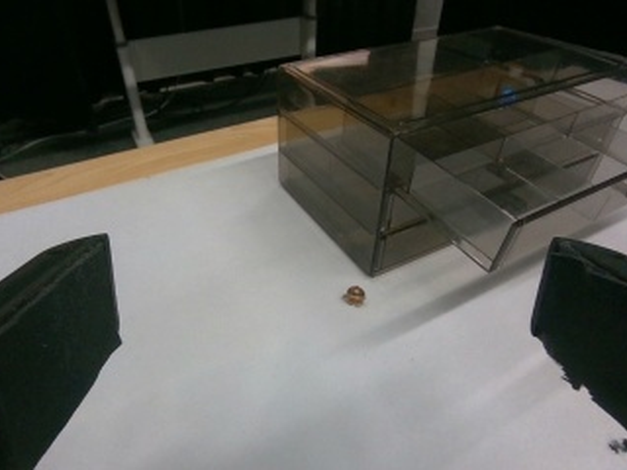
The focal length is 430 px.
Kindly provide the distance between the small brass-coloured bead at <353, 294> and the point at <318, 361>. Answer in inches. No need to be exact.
approximately 2 in

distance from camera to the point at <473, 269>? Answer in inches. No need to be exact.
approximately 12 in

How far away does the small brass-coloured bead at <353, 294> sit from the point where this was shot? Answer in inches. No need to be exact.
approximately 11 in

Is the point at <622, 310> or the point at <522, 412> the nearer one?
the point at <622, 310>

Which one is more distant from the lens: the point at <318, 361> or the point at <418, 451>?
the point at <318, 361>

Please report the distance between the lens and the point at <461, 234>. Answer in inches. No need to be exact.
approximately 8 in

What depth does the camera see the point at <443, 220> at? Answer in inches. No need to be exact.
approximately 9 in

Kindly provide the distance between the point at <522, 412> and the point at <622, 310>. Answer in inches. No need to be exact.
approximately 7 in

